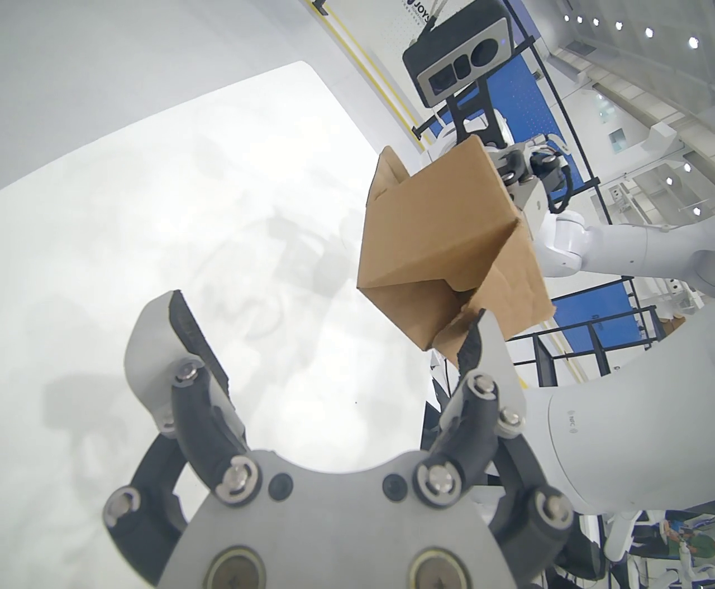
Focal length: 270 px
Input: Guess how far point (x=292, y=409) is from the lens. A rough figure will do. Write numbers in words.
Output: Thirty-one centimetres.
Input: So how far away from us is point (x=72, y=107) in this picture? A rough figure will do. Write numbers in words.
Output: Seventy-six centimetres.
Input: Which is nearer in depth, point (x=235, y=292) or point (x=409, y=11)?
Output: Point (x=235, y=292).
